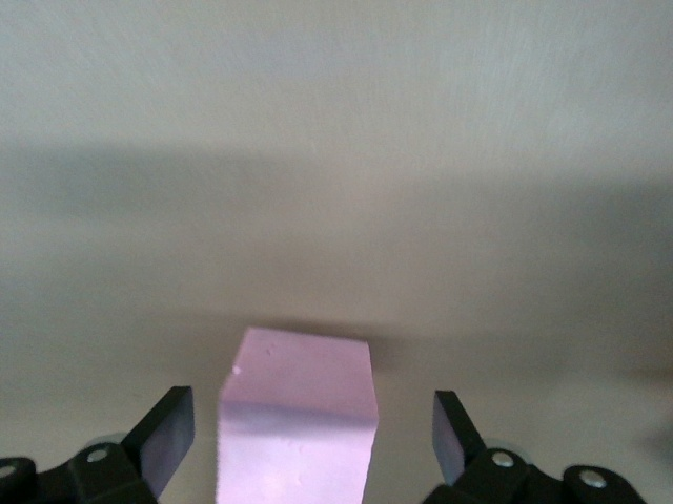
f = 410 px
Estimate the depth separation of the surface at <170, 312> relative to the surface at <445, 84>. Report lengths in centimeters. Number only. 3.5
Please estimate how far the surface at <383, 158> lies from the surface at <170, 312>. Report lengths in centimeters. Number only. 13.1
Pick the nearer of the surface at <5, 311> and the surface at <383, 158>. surface at <383, 158>
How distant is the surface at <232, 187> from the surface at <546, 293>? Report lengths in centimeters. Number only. 16.1
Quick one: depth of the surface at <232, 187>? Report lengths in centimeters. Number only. 18.7
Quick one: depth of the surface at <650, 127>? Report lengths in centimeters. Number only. 17.7
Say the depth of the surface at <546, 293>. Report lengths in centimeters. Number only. 20.2
